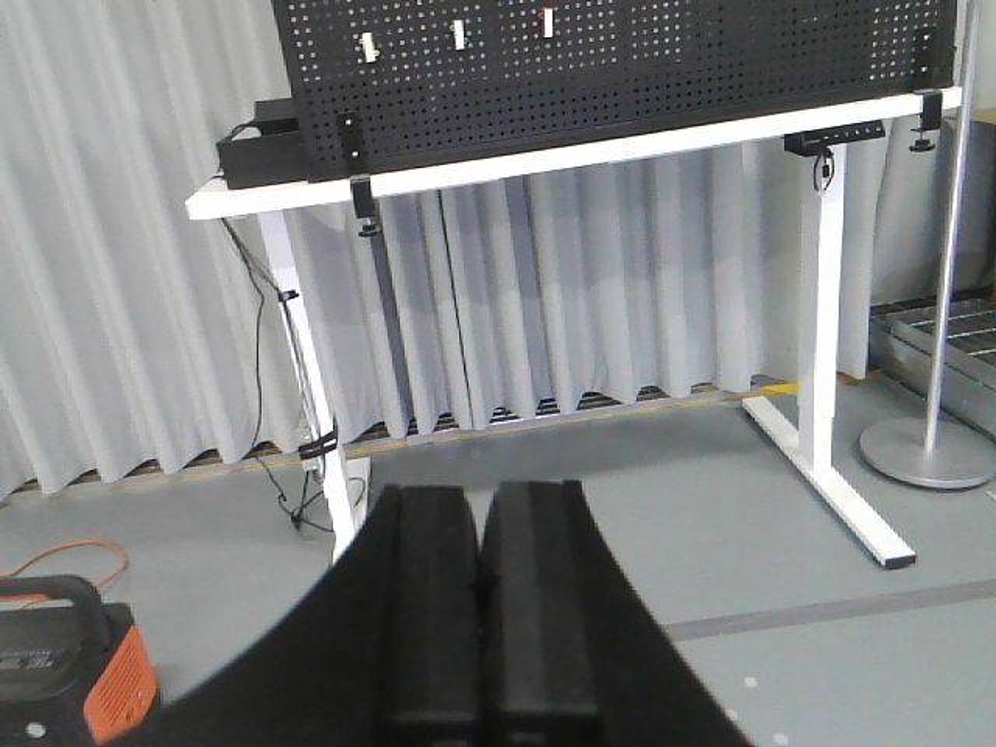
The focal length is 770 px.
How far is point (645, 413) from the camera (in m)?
2.06
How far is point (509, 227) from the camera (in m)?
1.87
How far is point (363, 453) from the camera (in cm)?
205.2
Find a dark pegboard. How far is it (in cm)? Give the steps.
Position in the image: (627, 66)
Edge pixels: (293, 89), (912, 89)
Apparent size = 912 - 293 = 619 px
True size ~ 92.6 cm
Distance from the camera = focal length * true size / apparent size = 770 * 92.6 / 619 = 115.2 cm
